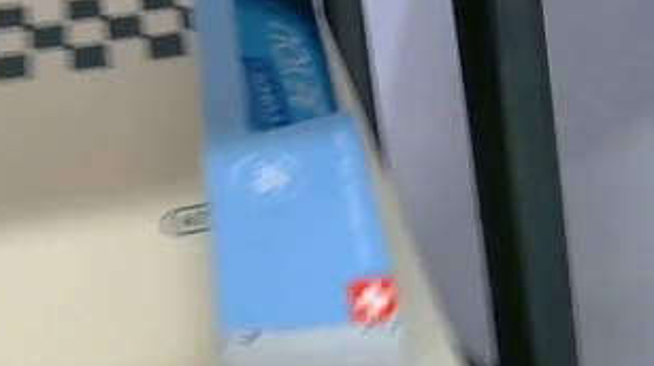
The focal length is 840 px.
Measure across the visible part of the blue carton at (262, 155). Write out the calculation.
Actual size ≈ 3.7 cm
Edges: (205, 160), (367, 148)
Size in pixels = √((367 - 205)² + (160 - 148)²) = 162 px
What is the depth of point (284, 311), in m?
0.165
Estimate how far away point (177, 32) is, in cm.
27.1
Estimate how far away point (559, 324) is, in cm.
19.1
